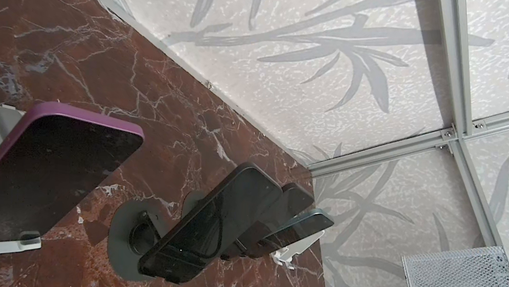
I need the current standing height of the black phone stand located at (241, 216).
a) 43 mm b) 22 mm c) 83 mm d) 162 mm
d
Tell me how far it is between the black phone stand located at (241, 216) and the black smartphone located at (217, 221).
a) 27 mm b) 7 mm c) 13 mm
a
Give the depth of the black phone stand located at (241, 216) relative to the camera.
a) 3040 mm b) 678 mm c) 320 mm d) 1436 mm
c
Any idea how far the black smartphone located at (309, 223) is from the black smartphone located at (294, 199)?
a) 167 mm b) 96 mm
b
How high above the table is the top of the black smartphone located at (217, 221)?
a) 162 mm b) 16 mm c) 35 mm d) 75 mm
a
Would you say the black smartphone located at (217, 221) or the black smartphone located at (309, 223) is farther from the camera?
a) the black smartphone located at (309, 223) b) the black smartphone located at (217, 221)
a
